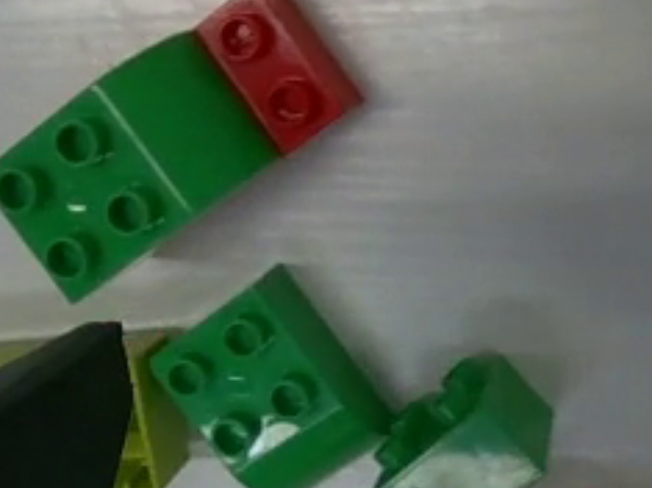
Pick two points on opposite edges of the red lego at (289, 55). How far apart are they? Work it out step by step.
Actual span: about 1.9 cm
Edges: (239, 91), (317, 37)
Apparent span = sqrt((317 - 239)^2 + (91 - 37)^2) = 95 px
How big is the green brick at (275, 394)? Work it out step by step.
Actual span: about 4.4 cm
Edges: (215, 315), (333, 469)
Apparent span = sqrt((333 - 215)^2 + (469 - 315)^2) = 194 px
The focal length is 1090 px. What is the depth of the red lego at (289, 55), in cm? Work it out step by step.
Distance = focal length * actual span / apparent span = 1090 * 1.9 / 95 = 21.8 cm
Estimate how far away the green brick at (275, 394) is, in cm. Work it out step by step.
Distance = focal length * actual span / apparent span = 1090 * 4.4 / 194 = 24.7 cm
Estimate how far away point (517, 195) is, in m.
0.236
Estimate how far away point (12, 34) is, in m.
0.244
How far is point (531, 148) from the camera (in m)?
0.233
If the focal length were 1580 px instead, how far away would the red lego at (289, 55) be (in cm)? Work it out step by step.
Distance = focal length * actual span / apparent span = 1580 * 1.9 / 95 = 31.6 cm
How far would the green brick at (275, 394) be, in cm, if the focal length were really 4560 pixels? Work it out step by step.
Distance = focal length * actual span / apparent span = 4560 * 4.4 / 194 = 103.4 cm
